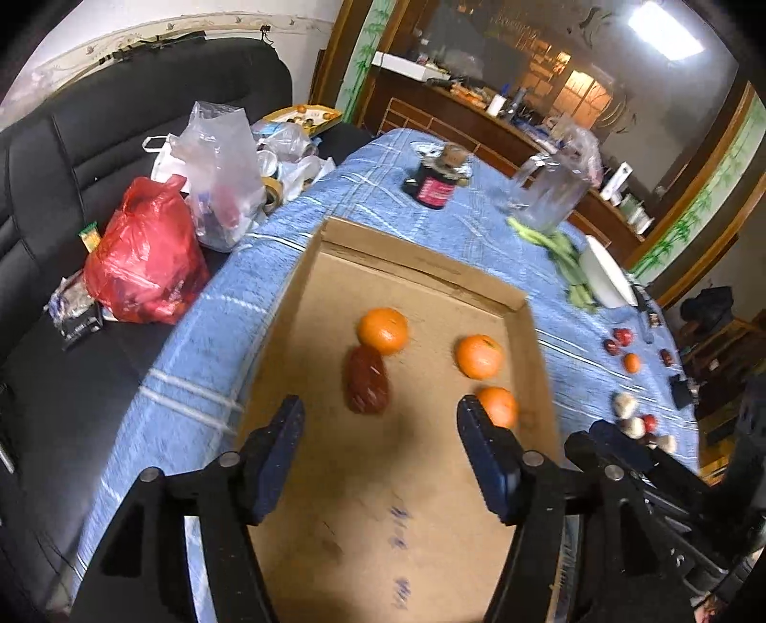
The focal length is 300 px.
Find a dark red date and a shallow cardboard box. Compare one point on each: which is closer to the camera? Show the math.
Dark red date: pixel (366, 380), depth ~ 16.8 cm
Shallow cardboard box: pixel (422, 264), depth ~ 24.5 cm
Compare the depths: 16.8 < 24.5
Answer: dark red date
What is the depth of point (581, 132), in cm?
67.1
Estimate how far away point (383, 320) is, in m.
0.192
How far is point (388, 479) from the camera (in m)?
0.162
